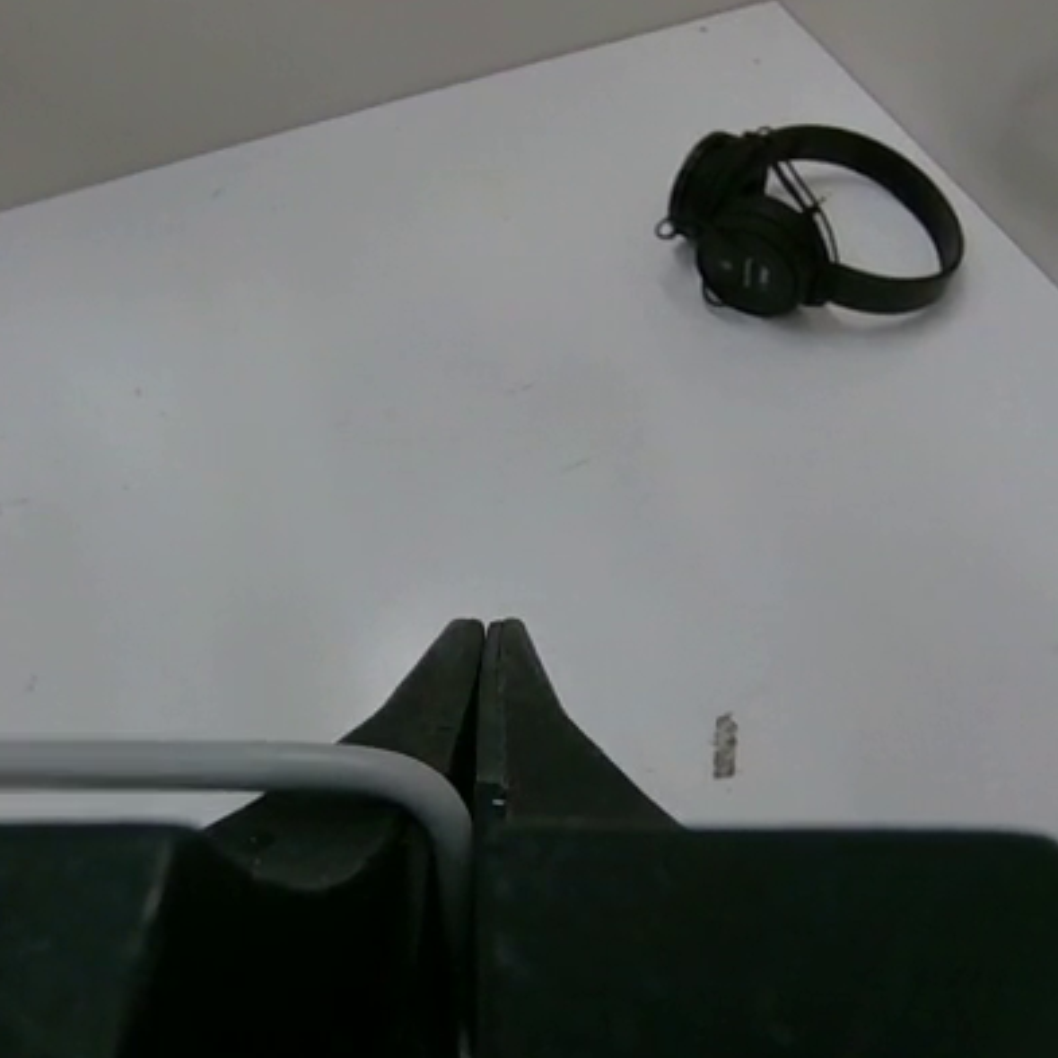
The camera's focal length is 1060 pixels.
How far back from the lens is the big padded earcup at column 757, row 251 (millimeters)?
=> 591
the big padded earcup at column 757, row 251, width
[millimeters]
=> 71
